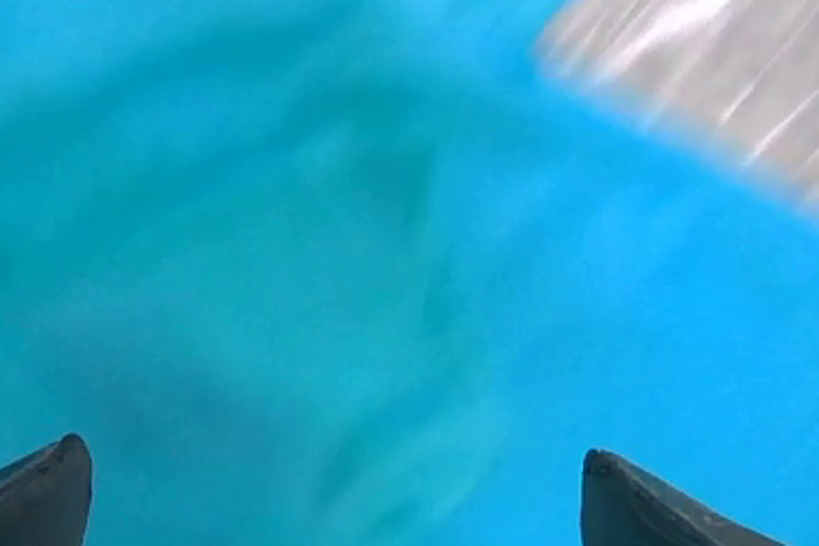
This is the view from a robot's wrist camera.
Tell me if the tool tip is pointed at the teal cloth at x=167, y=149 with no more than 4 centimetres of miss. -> no
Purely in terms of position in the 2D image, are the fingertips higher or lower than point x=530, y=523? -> higher
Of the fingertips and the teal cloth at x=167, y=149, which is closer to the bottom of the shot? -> the fingertips
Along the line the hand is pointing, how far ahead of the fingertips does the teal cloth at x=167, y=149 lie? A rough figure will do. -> 5 inches
